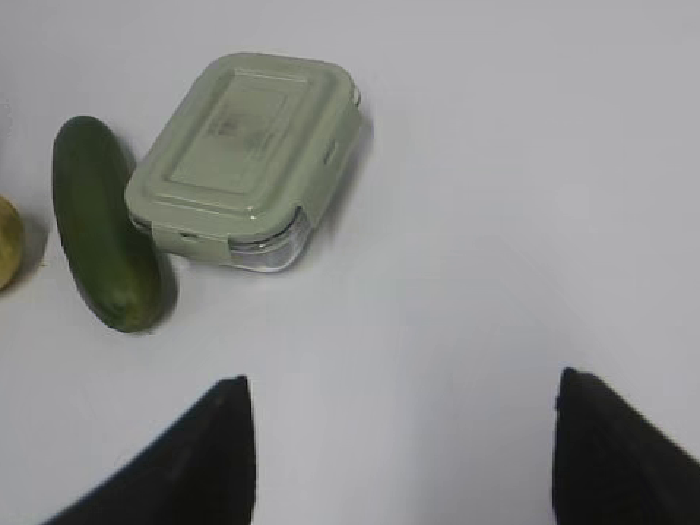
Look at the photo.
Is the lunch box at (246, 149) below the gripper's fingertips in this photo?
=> No.
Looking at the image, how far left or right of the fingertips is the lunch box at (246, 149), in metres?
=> Estimate: 0.084 metres left.
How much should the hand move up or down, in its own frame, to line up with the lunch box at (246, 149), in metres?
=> It's 0.032 metres down.
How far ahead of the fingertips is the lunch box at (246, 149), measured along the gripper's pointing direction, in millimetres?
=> 309 millimetres ahead.
